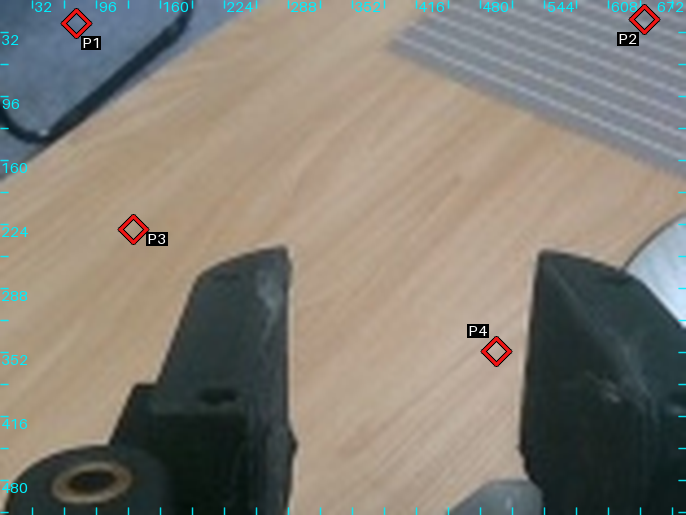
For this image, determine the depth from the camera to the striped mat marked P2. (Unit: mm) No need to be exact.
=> About 502 millimeters
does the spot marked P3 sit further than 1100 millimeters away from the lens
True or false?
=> False
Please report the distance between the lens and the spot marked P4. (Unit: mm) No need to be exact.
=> About 376 millimeters
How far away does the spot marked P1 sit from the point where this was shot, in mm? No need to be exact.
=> About 1704 millimeters
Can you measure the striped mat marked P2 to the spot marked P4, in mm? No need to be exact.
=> About 226 millimeters
